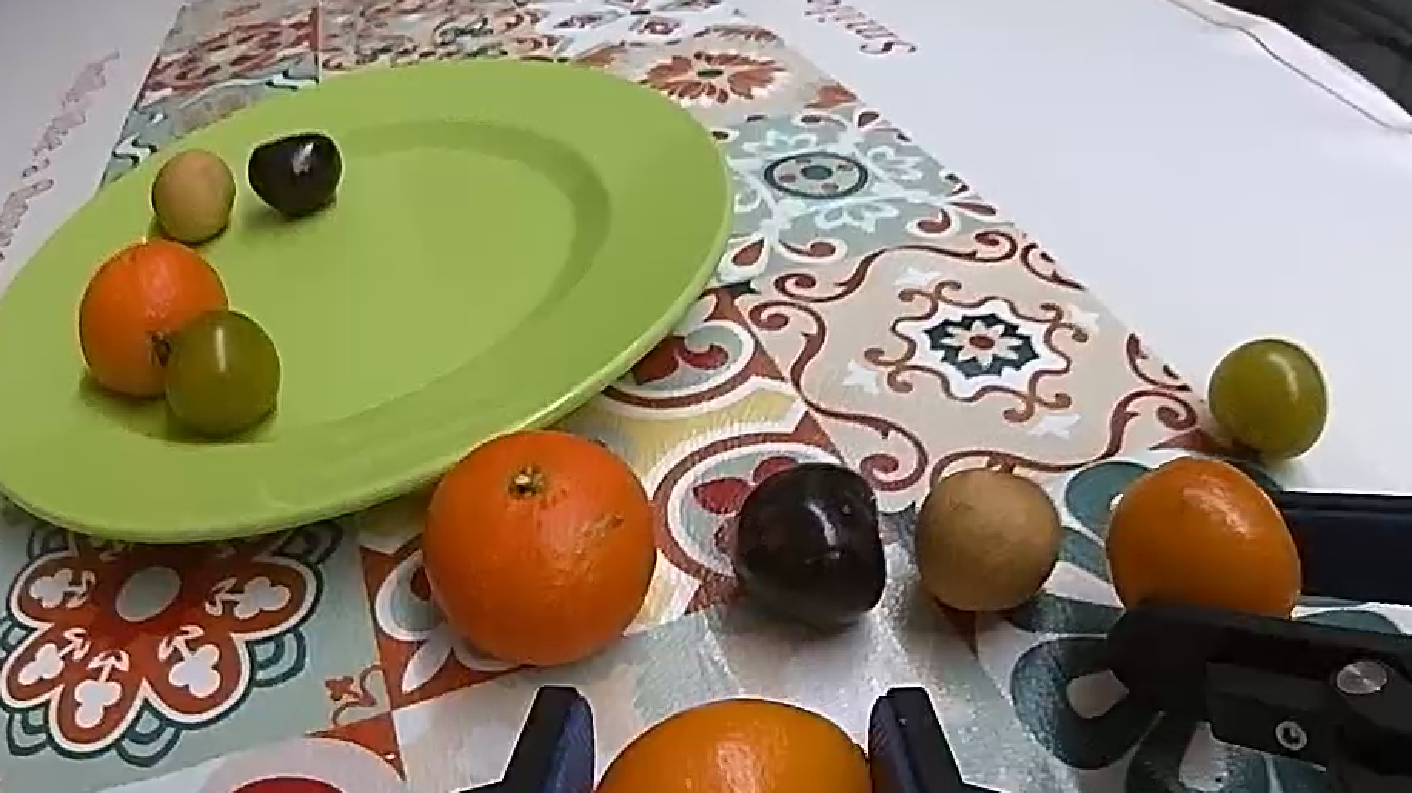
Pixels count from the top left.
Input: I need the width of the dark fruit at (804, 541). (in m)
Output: Approximately 0.025 meters
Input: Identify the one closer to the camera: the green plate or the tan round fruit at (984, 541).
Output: The tan round fruit
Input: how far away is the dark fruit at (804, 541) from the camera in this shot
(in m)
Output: Approximately 0.155 meters
